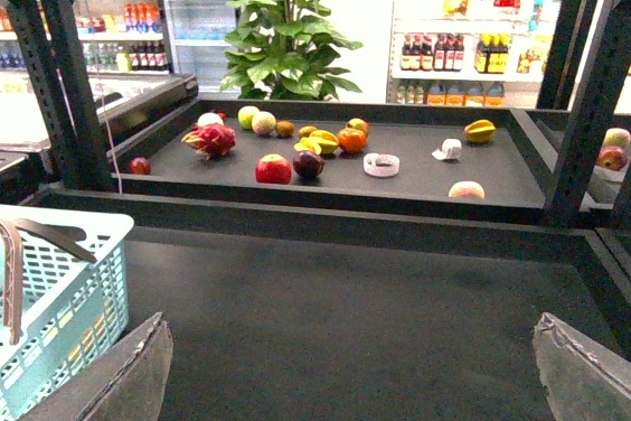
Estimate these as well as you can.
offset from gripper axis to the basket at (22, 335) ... left: 0.286 meters / down: 0.242 meters
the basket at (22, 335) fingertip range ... 0.447 meters
